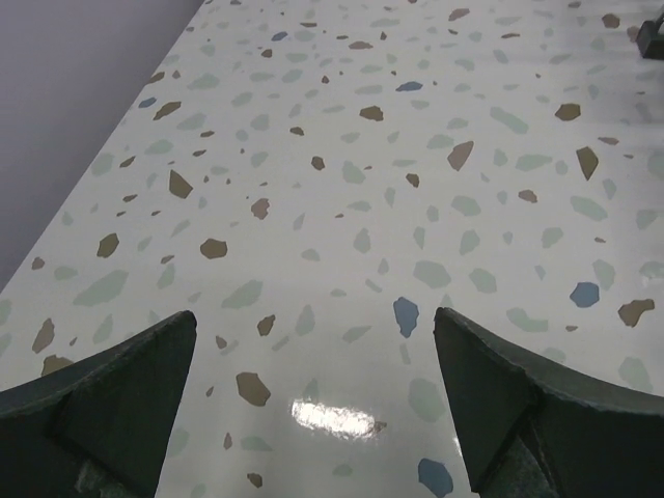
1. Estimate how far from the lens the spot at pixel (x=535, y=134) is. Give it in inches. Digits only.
10.2
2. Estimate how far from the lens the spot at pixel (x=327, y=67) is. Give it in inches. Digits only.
13.0
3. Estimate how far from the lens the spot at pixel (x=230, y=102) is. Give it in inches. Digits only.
12.8
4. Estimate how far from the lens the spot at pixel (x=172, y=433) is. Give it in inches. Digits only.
7.6
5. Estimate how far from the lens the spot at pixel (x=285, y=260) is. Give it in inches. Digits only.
9.3
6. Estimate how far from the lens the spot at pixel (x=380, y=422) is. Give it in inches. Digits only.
7.1
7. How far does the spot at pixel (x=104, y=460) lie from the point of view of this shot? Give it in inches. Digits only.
3.5
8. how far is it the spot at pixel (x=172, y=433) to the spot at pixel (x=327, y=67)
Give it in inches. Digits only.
11.2
